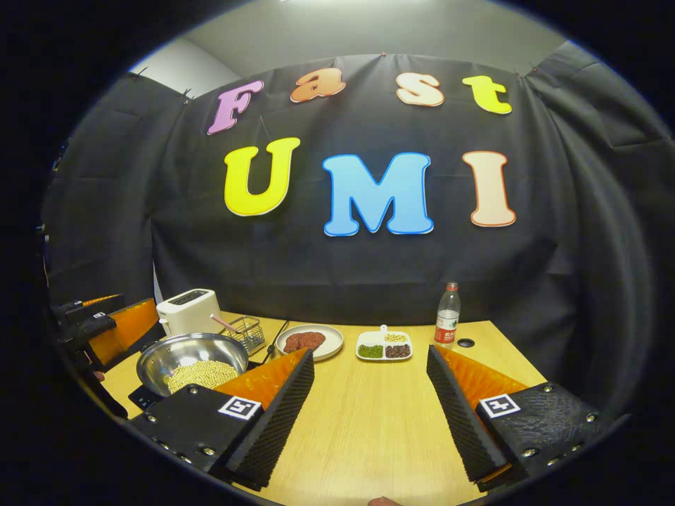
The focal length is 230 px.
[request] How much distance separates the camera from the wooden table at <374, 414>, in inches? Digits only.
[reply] 13.0
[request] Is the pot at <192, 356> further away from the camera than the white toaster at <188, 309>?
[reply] Nope.
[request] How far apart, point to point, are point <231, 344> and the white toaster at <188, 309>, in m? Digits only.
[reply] 0.221
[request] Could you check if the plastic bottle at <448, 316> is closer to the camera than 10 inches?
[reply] Nope.
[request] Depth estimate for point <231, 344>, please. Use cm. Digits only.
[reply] 46.0
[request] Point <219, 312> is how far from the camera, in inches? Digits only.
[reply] 27.0
